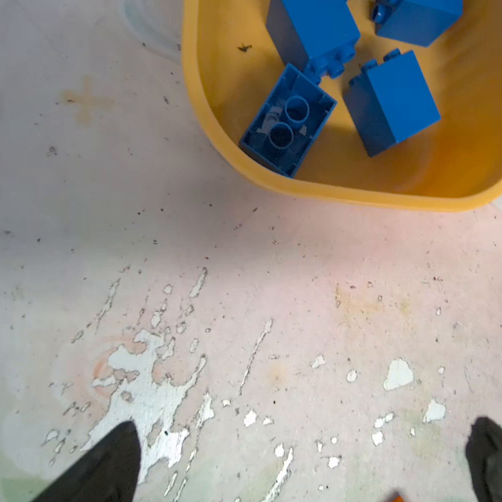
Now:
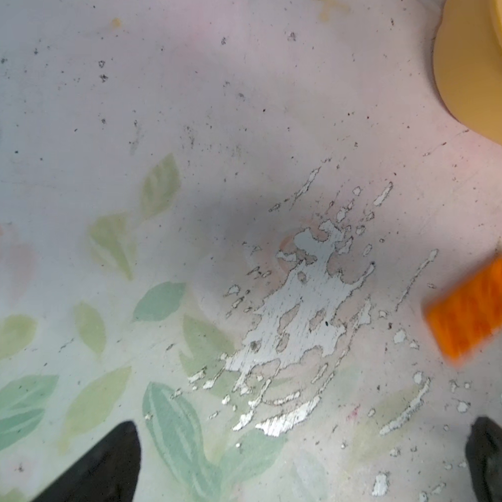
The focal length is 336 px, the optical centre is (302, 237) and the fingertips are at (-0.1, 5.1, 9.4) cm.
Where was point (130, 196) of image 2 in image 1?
out of view
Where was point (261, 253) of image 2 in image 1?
[74, 388]
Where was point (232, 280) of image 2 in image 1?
[47, 426]
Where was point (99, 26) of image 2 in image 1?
out of view
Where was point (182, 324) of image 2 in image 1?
[1, 489]
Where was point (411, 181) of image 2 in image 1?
[227, 260]
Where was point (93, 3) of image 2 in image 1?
out of view
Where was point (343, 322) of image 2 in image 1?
[185, 425]
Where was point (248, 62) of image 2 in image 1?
[6, 194]
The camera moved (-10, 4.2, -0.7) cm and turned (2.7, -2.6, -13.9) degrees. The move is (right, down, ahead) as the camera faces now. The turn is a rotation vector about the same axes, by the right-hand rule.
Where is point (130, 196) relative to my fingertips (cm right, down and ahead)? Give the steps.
Same point in image 1: out of view, so can't triangulate
Depth ≈ 16.6 cm
Right of the camera = (x − centre x) × depth / focal length = (130 − 302) × 16.6 / 336 = -8.5 cm
Down from the camera = (y − centre y) × depth / focal length = (196 − 237) × 16.6 / 336 = -2.0 cm
From the fingertips = (right, down, depth) − fingertips = (-8.5, -2.0, 16.6) − (-0.1, 5.1, 9.4) = (-8.4, -7.1, 7.2) cm
Between the fingers? no
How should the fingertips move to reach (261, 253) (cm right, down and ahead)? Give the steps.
Same point in image 1: (74, 388)
Lens distortion: small
Without the rotation = (74, 388) rotated by (-2.7, 2.6, 13.9) degrees = (61, 345)
Parallax in x = 61 − 261 = -200 px
Pixels from centre = 61 − 302 = -241 px
Depth = (focal length × move right − pixels from centre × move ahead) / parallax = (336 × (-10) − (-241) × (-0.7)) / (-200) = (-3360 − 168.7) / (-200) = -3528.7 / (-200) = 17.6 cm
Right of the camera = (x − centre x) × depth / focal length = (261 − 302) × 17.6 / 336 = -2.1 cm
Down from the camera = (y − centre y) × depth / focal length = (253 − 237) × 17.6 / 336 = 0.8 cm
From the fingertips = (right, down, depth) − fingertips = (-2.1, 0.8, 17.6) − (-0.1, 5.1, 9.4) = (-2.0, -4.3, 8.2) cm
Between the fingers? no
